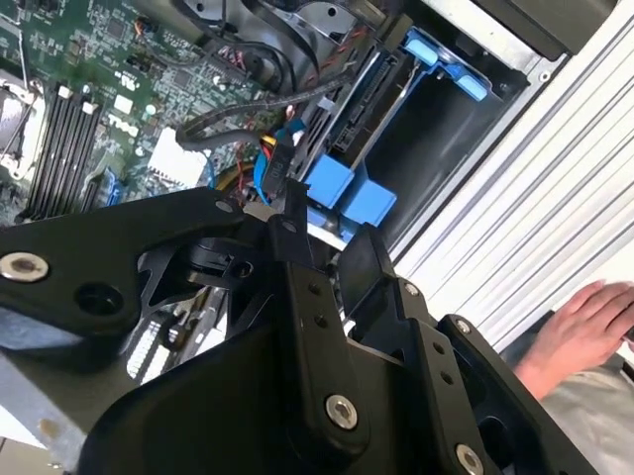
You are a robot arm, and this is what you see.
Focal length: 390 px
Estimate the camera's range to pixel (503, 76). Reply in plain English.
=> Its depth is about 19.2 centimeters.
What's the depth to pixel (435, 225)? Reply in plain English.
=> Somewhere near 40.6 centimeters.
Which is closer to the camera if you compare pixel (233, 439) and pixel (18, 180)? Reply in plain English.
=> Pixel (233, 439) sits closer.
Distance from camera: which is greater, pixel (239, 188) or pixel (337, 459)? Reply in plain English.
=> The more distant is pixel (239, 188).
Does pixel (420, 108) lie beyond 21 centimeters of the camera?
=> yes
